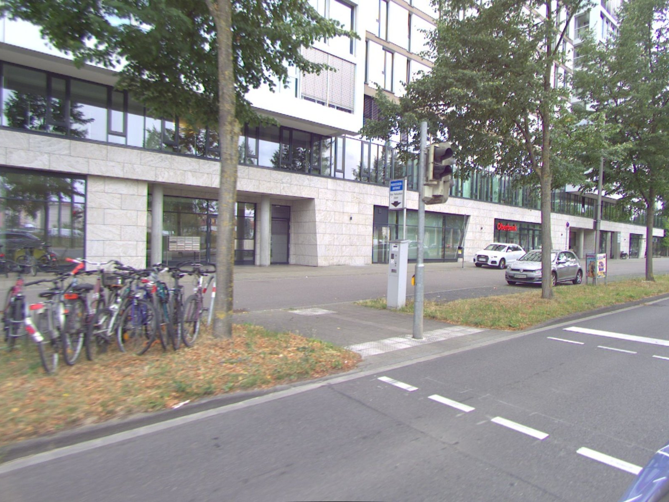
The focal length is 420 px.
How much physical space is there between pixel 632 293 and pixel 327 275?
1055 cm

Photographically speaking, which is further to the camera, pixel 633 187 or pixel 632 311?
pixel 633 187

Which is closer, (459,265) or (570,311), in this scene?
(570,311)

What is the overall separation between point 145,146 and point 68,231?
433 centimetres

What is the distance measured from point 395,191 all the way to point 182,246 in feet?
42.3

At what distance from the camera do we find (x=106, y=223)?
16473 mm

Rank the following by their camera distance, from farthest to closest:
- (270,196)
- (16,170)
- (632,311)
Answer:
(270,196)
(16,170)
(632,311)

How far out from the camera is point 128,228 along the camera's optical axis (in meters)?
17.0

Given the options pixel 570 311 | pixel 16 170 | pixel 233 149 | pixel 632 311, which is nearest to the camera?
pixel 233 149

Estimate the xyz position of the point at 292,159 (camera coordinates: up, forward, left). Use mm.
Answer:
(4589, 21566, 2205)

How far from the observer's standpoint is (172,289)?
617cm

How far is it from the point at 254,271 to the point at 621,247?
5091 cm

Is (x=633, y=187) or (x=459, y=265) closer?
(x=633, y=187)

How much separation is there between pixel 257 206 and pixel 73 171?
29.8 feet

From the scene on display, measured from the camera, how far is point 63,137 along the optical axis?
50.2ft

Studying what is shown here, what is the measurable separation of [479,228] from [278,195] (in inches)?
698

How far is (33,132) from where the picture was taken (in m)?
14.8

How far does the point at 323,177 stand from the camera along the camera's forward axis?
2270cm

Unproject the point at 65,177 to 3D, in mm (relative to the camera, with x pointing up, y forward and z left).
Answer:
(2688, 15823, 10208)

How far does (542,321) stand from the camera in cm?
826

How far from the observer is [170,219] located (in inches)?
1056

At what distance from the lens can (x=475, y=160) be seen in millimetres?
12818

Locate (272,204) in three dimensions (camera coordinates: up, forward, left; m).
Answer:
(2.51, 23.27, 3.48)
